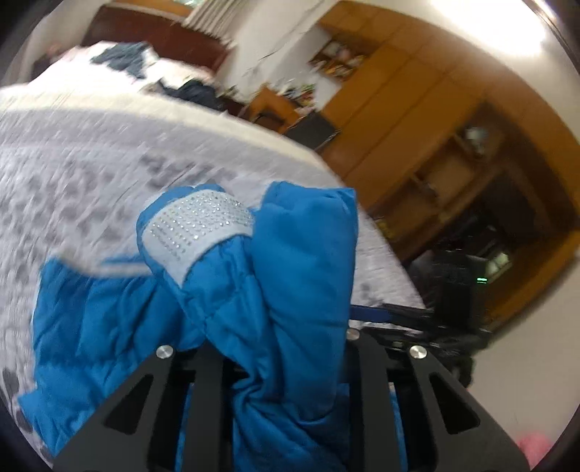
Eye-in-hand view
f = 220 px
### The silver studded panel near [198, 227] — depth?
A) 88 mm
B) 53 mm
A)

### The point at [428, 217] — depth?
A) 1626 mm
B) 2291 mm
A)

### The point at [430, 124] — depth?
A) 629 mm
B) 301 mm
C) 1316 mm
C)

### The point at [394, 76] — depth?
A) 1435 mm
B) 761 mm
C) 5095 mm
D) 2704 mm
A)

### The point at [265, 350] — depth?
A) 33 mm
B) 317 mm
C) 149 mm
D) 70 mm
D)

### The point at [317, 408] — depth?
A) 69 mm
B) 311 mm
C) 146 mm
A)

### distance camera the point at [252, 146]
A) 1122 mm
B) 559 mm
B)

